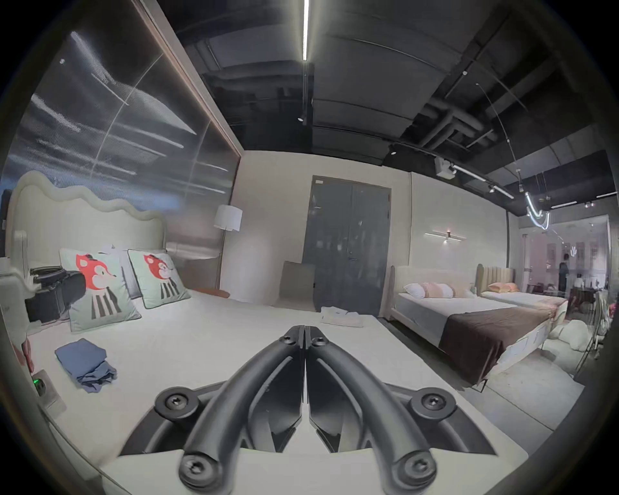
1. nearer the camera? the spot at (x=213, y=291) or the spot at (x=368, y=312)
The spot at (x=213, y=291)
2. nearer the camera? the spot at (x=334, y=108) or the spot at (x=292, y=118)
The spot at (x=334, y=108)
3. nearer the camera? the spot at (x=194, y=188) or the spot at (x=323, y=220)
The spot at (x=194, y=188)
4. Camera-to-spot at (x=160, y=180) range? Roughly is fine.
1.3 meters
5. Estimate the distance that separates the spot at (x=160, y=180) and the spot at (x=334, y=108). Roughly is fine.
2.2 meters
